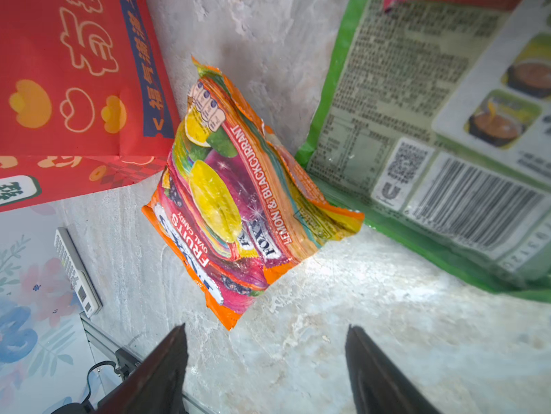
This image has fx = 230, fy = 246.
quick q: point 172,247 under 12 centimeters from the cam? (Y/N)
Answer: N
